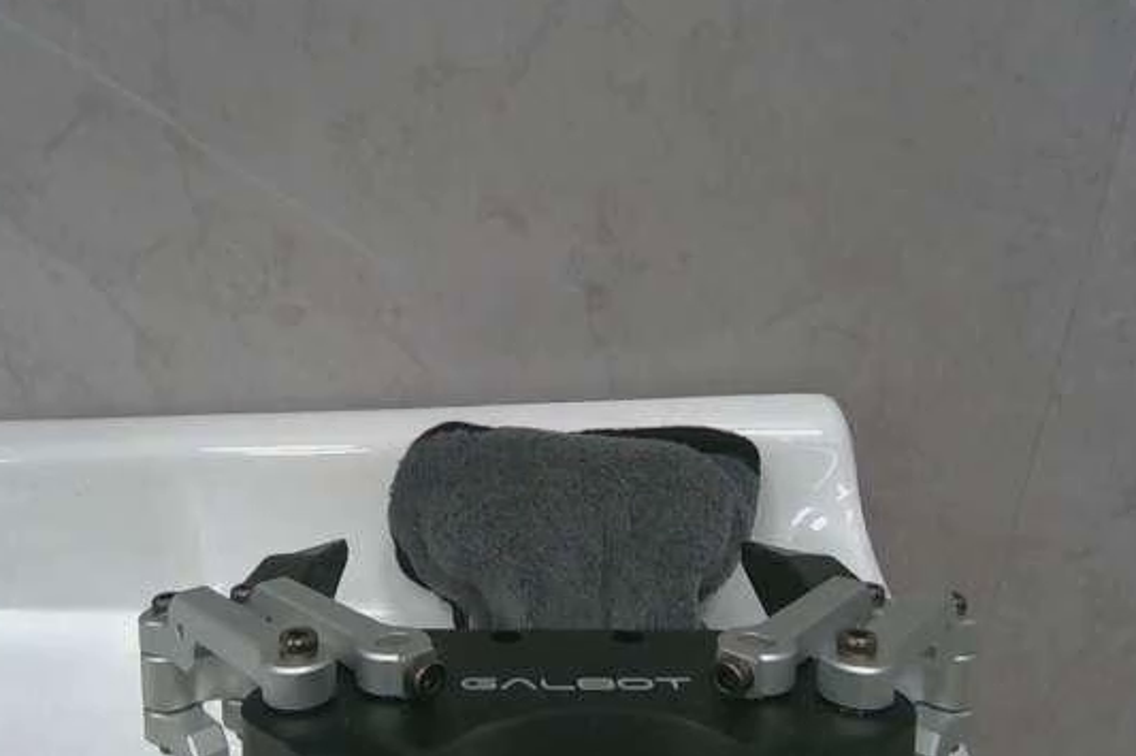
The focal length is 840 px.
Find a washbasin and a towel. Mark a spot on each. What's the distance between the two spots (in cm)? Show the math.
Washbasin: at (92, 454), depth ≈ 28.3 cm
Towel: at (563, 529), depth ≈ 22.2 cm
Offset in the image plane ≈ 15.7 cm
Depth offset = 28.3 − 22.2 = 6.1 cm
Total distance = √(offset in the image plane² + depth offset²) = √(15.7² + 6.1²) = 16.8 cm
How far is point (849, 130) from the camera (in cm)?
24.8
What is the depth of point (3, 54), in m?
0.242
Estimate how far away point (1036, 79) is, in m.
0.239
